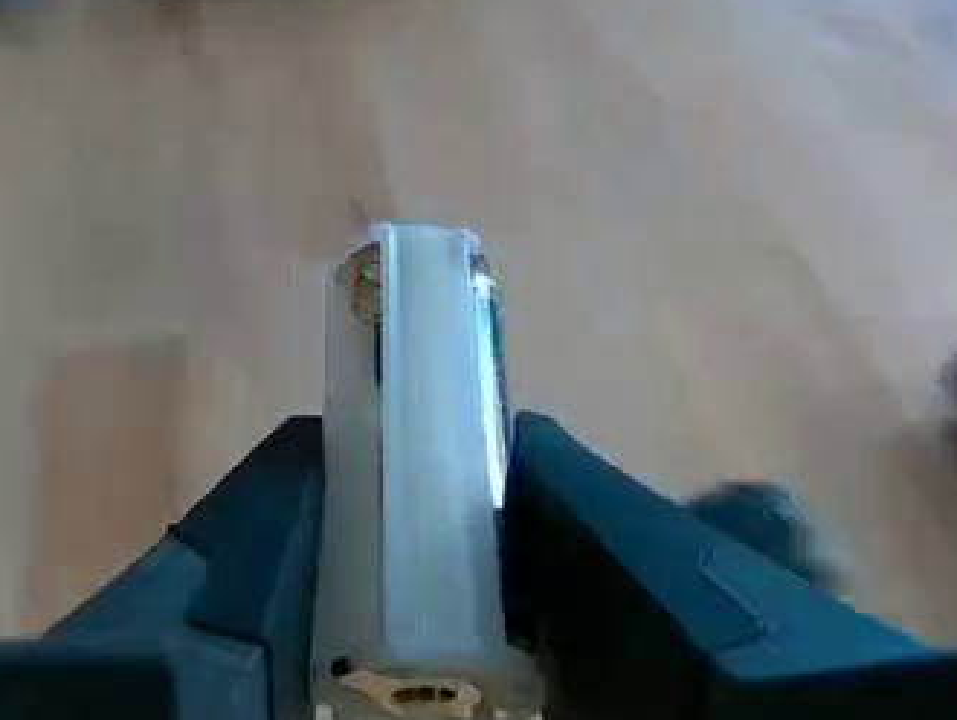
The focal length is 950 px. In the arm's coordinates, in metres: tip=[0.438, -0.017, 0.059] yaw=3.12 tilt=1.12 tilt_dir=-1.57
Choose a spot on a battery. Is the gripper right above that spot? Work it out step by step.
Battery: at (416, 468)
Going straight down, the gripper lands at: (434, 461)
Error right in the picture ~ -0.003 m
Error up in the picture ~ -0.012 m
Picture right, in the arm's axes = (cos(yaw), sin(yaw)) = (cos(3.12), sin(3.12)) = (-1.000, 0.022)
Picture up, in the arm's axes = (-sin(yaw), cos(yaw)) = (-0.022, -1.000)
Move = error right * picture right + error up * picture up = -0.003 * (-1.000, 0.022) + (-0.012) * (-0.022, -1.000) = (0.003, 0.012) m
Target = tip + move = (0.438, -0.017) + (0.003, 0.012) = (0.441, -0.005) m
Distance to move = sqrt(0.003**2 + 0.012**2) = 0.012 m
Lined up (within 0.02 m)? 0.012 < 0.02, so yes
